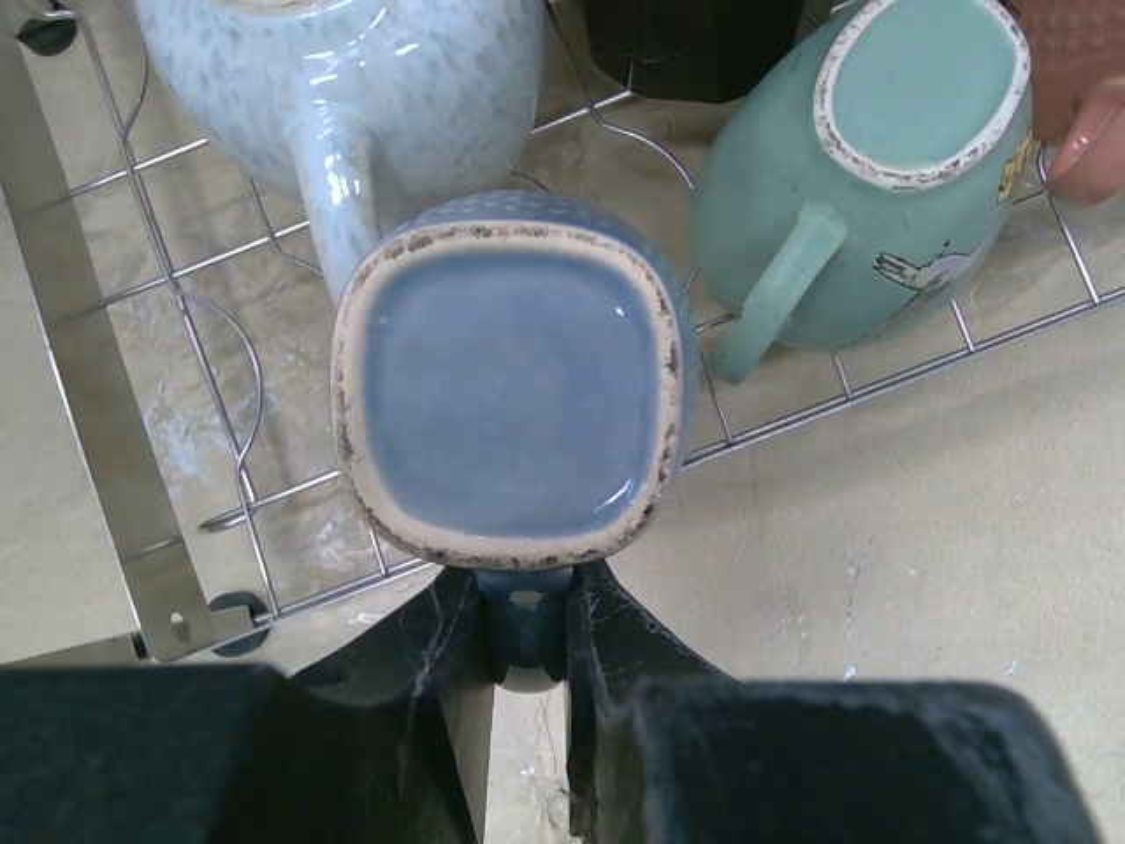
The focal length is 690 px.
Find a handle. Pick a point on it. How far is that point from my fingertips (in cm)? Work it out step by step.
Where the fingertips would meet: pixel (533, 543), depth: about 14.8 cm
Handle: pixel (818, 236), depth: about 15.8 cm
Forward = object depth - fingertip depth = 15.8 - 14.8 = 1.0 cm
Right of the fingertips: about 6.5 cm
Down from the fingertips: about -6.9 cm
Distance = sqrt(forward^2 + right^2 + down^2) = sqrt(1.0^2 + 6.5^2 + (-6.9)^2) = 9.5 cm
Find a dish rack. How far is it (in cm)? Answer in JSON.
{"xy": [178, 623], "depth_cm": 20.7}
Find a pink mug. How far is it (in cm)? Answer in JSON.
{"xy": [1076, 36], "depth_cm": 16.6}
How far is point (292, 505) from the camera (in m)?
0.26
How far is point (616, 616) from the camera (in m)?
0.09
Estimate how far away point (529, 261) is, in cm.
8.0
